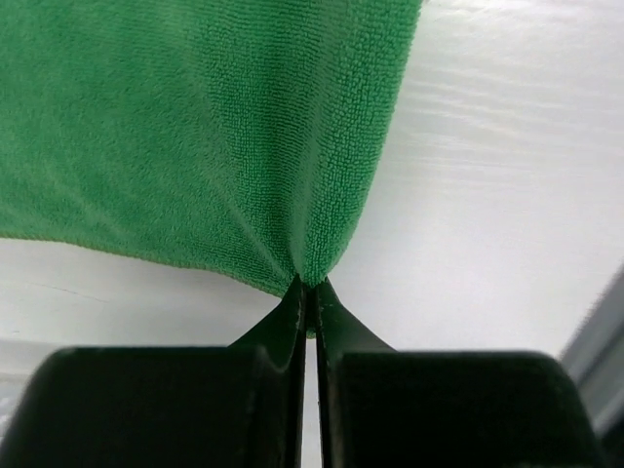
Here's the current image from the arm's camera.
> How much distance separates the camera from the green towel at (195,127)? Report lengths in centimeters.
Roughly 12.7 cm.
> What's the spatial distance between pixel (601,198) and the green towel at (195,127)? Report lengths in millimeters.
I get 150 mm.
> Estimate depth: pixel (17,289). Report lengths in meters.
The depth is 0.192 m.
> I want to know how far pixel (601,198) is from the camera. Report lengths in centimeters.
The depth is 13.8 cm.
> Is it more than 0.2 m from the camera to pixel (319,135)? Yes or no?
no
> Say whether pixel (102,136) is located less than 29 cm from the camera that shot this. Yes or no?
yes
